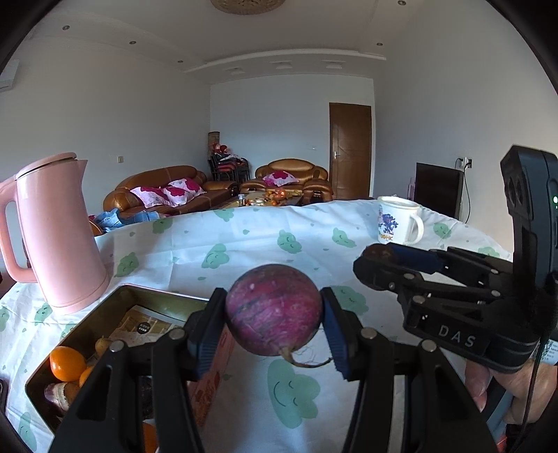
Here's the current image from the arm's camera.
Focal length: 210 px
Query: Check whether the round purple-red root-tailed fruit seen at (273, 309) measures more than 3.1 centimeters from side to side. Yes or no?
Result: yes
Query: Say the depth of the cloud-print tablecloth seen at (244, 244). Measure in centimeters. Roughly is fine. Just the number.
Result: 41
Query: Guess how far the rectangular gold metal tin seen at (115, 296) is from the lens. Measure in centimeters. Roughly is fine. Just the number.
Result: 20
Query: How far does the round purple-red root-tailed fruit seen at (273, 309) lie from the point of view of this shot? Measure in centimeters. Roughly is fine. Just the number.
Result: 9
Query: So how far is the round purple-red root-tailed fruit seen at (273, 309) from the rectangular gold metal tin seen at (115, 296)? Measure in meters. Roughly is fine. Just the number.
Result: 0.22
